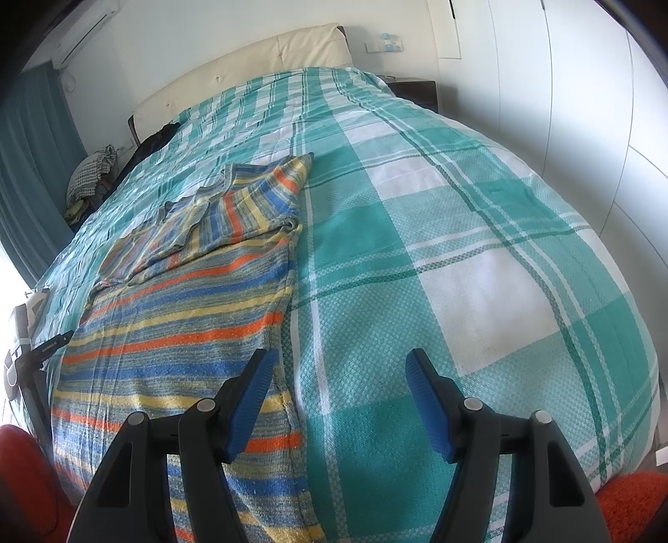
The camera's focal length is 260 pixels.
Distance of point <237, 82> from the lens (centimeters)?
112.4 centimeters.
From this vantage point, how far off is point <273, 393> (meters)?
0.137 meters.
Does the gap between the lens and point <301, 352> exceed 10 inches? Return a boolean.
False
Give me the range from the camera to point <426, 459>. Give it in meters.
0.098 meters.
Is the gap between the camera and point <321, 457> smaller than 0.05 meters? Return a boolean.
False
